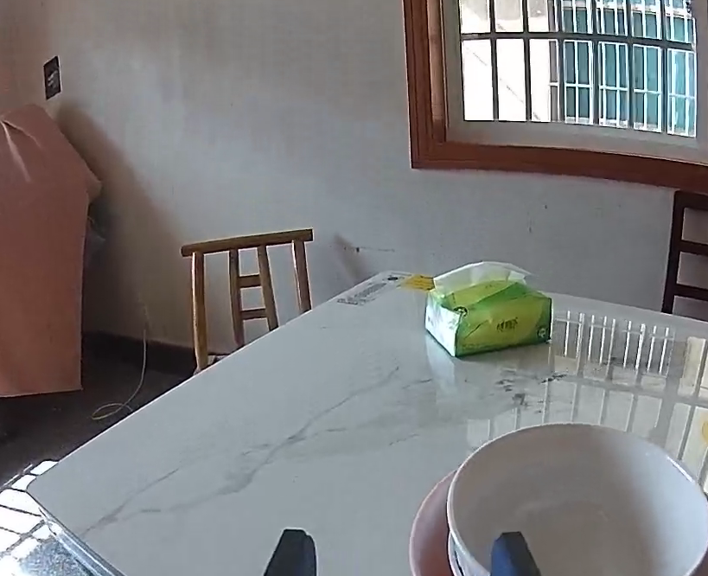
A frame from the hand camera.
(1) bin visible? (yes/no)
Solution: No.
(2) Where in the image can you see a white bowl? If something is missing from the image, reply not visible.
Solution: (579, 522)
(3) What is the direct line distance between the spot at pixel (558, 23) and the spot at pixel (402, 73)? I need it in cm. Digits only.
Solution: 47.9
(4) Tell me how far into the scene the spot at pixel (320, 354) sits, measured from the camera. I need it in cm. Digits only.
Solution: 65.2
